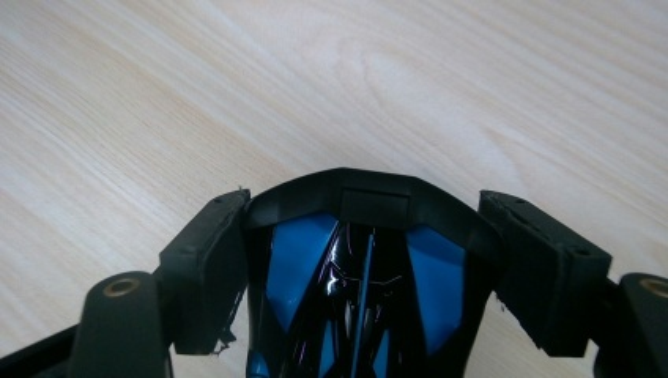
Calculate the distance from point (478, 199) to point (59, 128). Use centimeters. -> Roughly 20.0 cm
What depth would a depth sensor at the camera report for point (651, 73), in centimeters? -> Roughly 16.7 cm
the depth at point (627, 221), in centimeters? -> Roughly 15.3 cm
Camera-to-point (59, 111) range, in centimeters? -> Roughly 16.4 cm
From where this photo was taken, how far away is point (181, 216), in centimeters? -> Roughly 15.3 cm
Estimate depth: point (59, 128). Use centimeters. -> Roughly 16.2 cm
